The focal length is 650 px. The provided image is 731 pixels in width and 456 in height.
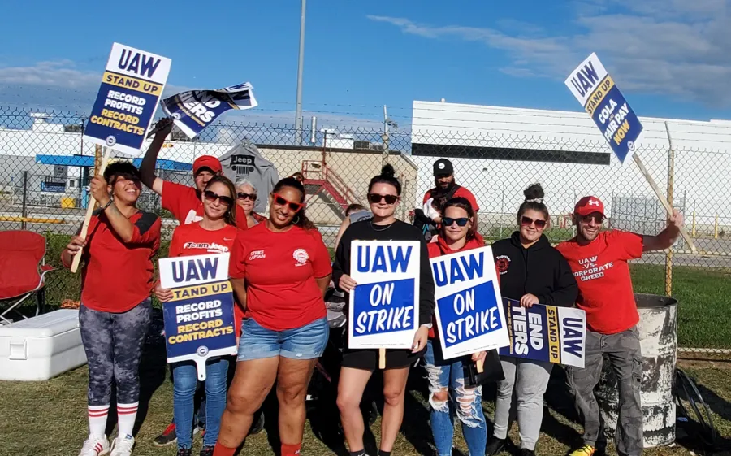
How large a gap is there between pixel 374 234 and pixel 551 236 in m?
14.2

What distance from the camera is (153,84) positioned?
4.54 meters

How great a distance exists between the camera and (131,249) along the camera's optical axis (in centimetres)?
443

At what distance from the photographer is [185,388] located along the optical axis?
4.36m

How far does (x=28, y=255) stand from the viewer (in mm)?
7688

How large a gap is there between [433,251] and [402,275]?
383mm

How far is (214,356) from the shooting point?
4441 millimetres

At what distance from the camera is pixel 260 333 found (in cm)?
406

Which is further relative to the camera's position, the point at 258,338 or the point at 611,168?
the point at 611,168

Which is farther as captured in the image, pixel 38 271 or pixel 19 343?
pixel 38 271

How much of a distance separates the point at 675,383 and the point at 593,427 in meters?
0.98

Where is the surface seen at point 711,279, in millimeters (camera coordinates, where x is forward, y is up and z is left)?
(15555, -1228, -8292)

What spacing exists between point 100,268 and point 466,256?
2.46 meters

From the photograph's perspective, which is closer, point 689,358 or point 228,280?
point 228,280

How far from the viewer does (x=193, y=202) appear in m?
5.05

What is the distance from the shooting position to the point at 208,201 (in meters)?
4.36

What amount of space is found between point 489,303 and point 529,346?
1.77 feet

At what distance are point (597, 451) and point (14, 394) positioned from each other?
5021 millimetres

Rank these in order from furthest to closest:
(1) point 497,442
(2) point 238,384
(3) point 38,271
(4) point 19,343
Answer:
(3) point 38,271, (4) point 19,343, (1) point 497,442, (2) point 238,384

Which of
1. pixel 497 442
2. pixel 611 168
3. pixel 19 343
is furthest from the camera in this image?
pixel 611 168

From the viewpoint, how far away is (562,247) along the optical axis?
4855 millimetres

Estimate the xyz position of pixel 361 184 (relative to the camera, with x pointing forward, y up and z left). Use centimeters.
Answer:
(2428, 161, 14)

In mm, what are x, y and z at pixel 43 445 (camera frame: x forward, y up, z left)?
(4773, -1603, 2371)
